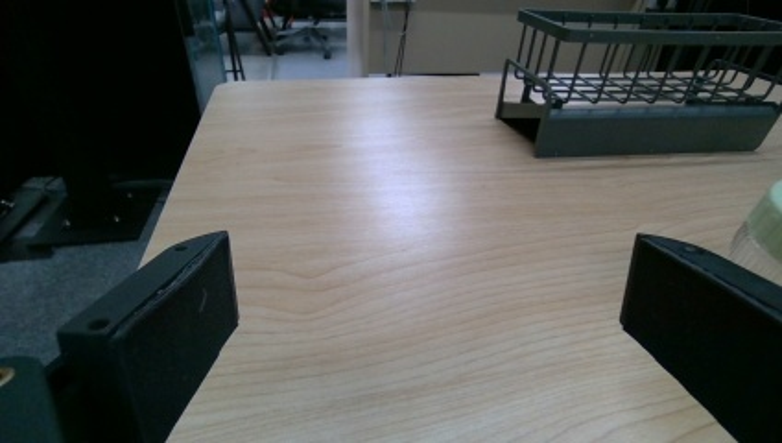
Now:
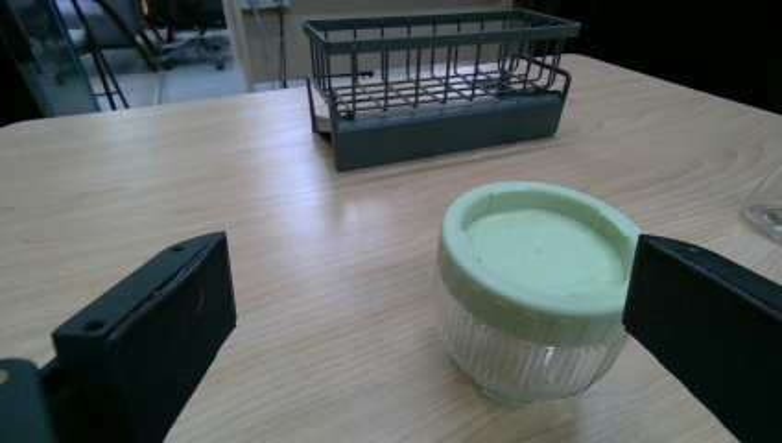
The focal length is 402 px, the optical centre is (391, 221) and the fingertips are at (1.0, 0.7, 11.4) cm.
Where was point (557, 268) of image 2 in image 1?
out of view
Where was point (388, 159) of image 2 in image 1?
[585, 152]
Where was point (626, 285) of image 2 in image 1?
out of view
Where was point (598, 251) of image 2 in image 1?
out of view
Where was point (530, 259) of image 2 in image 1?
out of view
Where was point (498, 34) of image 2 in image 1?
[734, 35]
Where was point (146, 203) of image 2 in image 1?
[365, 161]
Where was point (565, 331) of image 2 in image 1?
out of view
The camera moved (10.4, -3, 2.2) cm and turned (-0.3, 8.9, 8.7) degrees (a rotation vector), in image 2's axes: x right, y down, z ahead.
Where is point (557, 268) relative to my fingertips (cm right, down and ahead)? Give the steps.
Same point in image 1: out of view, so can't triangulate
Depth by eye ≈ 15.3 cm
Right of the camera = (x − centre x) × depth / focal length = (557 − 391) × 15.3 / 402 = 6.3 cm
Down from the camera = (y − centre y) × depth / focal length = (268 − 221) × 15.3 / 402 = 1.8 cm
From the fingertips = (right, down, depth) − fingertips = (6.3, 1.8, 15.3) − (1.0, 0.7, 11.4) = (5.3, 1.1, 3.9) cm
Between the fingers? no
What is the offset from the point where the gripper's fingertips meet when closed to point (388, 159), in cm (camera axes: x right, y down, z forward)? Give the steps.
Same point in image 1: (585, 152)
Lens distortion: small
With the camera's turn undone = (585, 152) rotated by (0.3, -8.9, -8.7) degrees = (501, 131)
Shift in x = 501 − 388 = 113 px
Pixels from centre = 501 − 391 = 110 px
Depth = (focal length × move right − pixels from centre × move ahead) / shift = (402 × 10.4 − 110 × 2.2) / 113 = (4180.8 − 242) / 113 = 3938.8 / 113 = 34.9 cm
Right of the camera = (x − centre x) × depth / focal length = (388 − 391) × 34.9 / 402 = -0.3 cm
Down from the camera = (y − centre y) × depth / focal length = (159 − 221) × 34.9 / 402 = -5.4 cm
From the fingertips = (right, down, depth) − fingertips = (-0.3, -5.4, 34.9) − (1.0, 0.7, 11.4) = (-1.3, -6.1, 23.5) cm
Between the fingers? no
